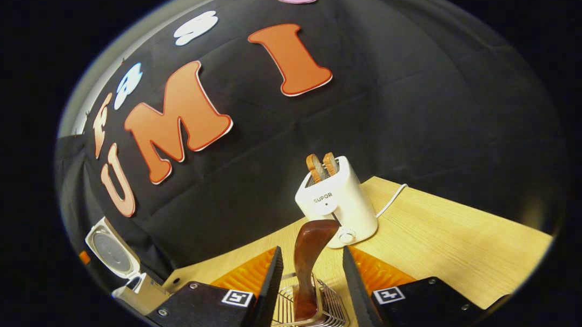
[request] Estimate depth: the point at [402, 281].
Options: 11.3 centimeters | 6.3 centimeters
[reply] 6.3 centimeters
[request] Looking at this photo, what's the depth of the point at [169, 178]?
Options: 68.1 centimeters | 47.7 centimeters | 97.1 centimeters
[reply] 47.7 centimeters
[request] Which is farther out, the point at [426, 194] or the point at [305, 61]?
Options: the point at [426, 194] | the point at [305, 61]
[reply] the point at [305, 61]
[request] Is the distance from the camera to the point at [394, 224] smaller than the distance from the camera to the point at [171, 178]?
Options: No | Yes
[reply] Yes
